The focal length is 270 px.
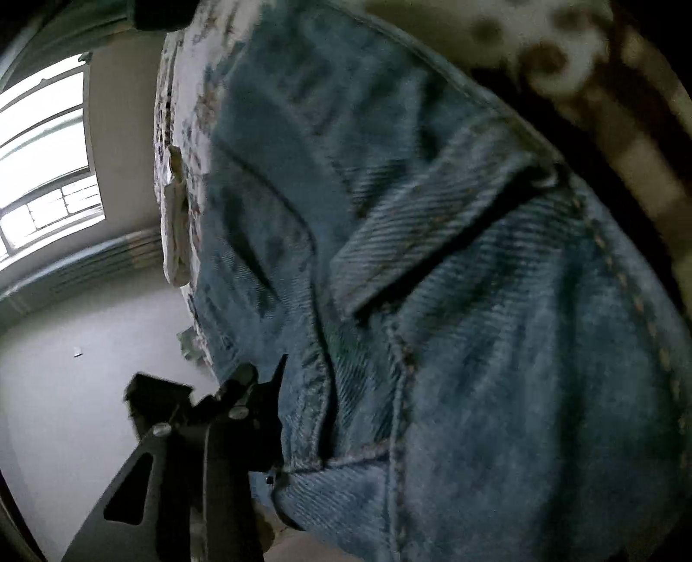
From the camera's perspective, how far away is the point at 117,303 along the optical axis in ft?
5.682
